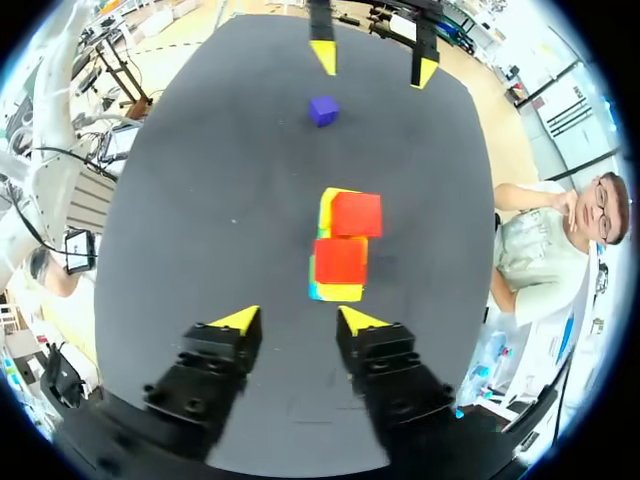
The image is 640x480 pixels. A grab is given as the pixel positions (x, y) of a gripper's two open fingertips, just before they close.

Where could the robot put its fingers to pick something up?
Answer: [[299, 116], [345, 111]]

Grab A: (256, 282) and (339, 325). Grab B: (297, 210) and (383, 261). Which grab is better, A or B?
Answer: B

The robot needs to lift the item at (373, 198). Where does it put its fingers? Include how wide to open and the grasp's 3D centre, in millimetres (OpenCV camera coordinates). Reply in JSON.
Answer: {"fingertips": [[299, 249], [374, 253]], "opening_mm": 60, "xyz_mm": [25, 15, 161]}

